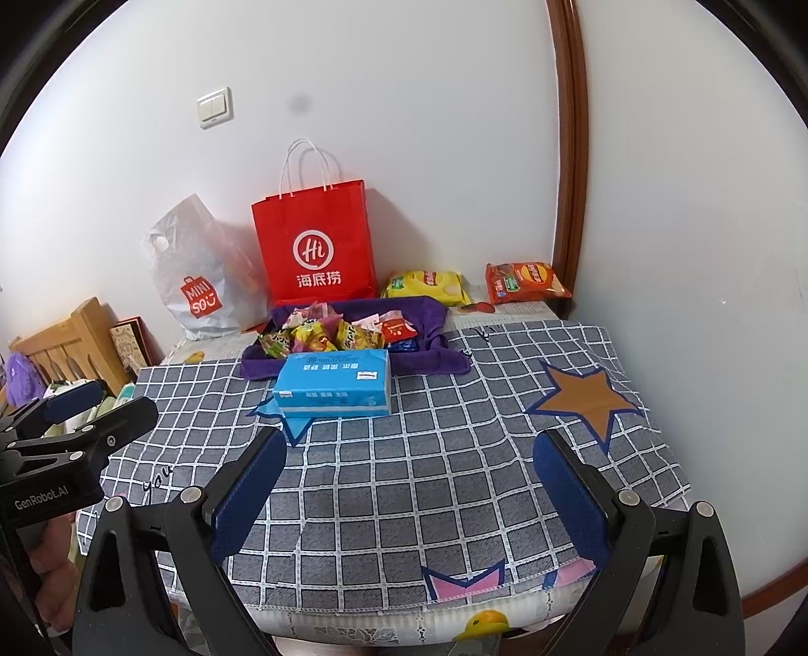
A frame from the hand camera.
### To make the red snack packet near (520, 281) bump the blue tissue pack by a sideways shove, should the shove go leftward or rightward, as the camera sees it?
leftward

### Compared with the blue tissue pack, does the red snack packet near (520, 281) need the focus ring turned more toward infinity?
yes

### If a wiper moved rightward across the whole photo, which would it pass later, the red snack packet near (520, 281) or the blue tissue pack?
the red snack packet

